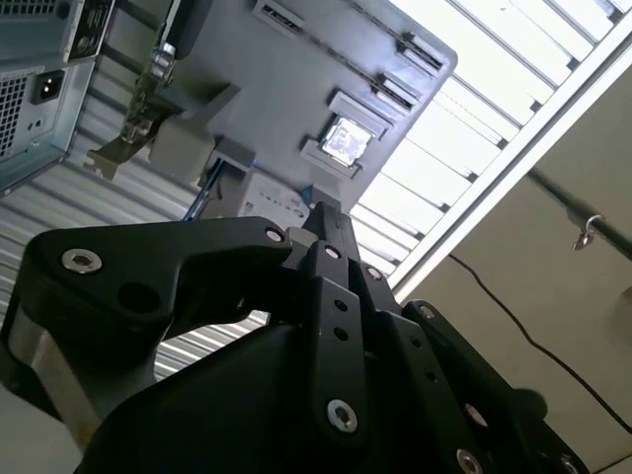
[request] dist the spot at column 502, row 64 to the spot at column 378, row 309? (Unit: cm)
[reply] about 30 centimetres
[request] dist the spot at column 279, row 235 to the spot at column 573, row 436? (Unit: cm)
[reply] about 245 centimetres
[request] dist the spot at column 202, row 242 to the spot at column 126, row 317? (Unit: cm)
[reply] about 3 centimetres
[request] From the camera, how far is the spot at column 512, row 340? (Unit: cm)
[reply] about 159 centimetres
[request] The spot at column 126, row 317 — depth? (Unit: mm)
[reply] about 64 millimetres
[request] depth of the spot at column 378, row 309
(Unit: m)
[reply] about 0.10 metres
